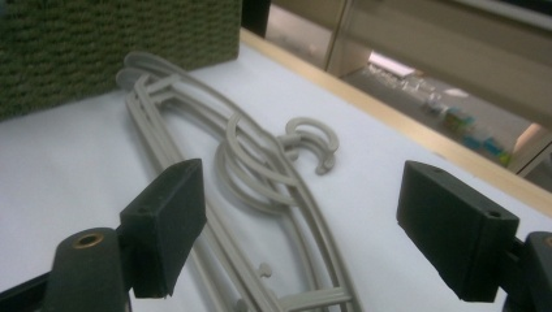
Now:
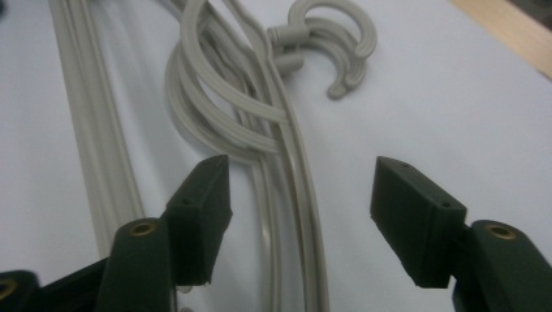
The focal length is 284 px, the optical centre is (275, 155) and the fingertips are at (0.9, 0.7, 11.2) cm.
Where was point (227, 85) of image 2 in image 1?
[256, 163]
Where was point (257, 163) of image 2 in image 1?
[285, 214]
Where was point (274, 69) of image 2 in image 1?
[285, 156]
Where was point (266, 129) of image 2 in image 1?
[287, 192]
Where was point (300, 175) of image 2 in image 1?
[318, 218]
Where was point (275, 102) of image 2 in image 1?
[290, 174]
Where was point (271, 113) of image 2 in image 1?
[289, 181]
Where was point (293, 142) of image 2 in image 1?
[308, 197]
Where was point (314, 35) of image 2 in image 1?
[303, 139]
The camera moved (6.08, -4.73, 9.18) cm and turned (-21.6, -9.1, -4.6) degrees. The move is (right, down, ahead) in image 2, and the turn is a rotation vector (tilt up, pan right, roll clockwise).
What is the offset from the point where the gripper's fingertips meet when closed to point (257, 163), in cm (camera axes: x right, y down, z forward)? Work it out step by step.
Same point in image 1: (285, 214)
Lens distortion: small
Without the rotation = (285, 214) rotated by (21.6, 9.1, 4.6) degrees = (331, 108)
Shift in x = 331 - 257 = 74 px
Pixels from centre = 331 - 275 = 56 px
Depth = (focal length × move right - pixels from centre × move ahead) / shift = (284 × 6.08 - 56 × 9.18) / 74 = (1726.72 - 514.08) / 74 = 1212.64 / 74 = 16.4 cm
Right of the camera = (x - centre x) × depth / focal length = (257 - 275) × 16.4 / 284 = -1.0 cm
Down from the camera = (y - centre y) × depth / focal length = (163 - 155) × 16.4 / 284 = 0.5 cm
Offset = (right, down, depth) - fingertips = (-1.0, 0.5, 16.4) - (0.9, 0.7, 11.2) = (-1.9, -0.2, 5.2) cm
Between the fingers? no
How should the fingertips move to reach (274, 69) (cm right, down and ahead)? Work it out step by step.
Same point in image 1: (285, 156)
Lens distortion: small
Without the rotation = (285, 156) rotated by (21.6, 9.1, 4.6) degrees = (338, 45)
Shift in x = 338 - 274 = 64 px
Pixels from centre = 338 - 275 = 63 px
Depth = (focal length × move right - pixels from centre × move ahead) / shift = (284 × 6.08 - 63 × 9.18) / 64 = (1726.72 - 578.34) / 64 = 1148.38 / 64 = 17.9 cm
Right of the camera = (x - centre x) × depth / focal length = (274 - 275) × 17.9 / 284 = -0.1 cm
Down from the camera = (y - centre y) × depth / focal length = (69 - 155) × 17.9 / 284 = -5.4 cm
Offset = (right, down, depth) - fingertips = (-0.1, -5.4, 17.9) - (0.9, 0.7, 11.2) = (-1.0, -6.1, 6.7) cm
Between the fingers? no
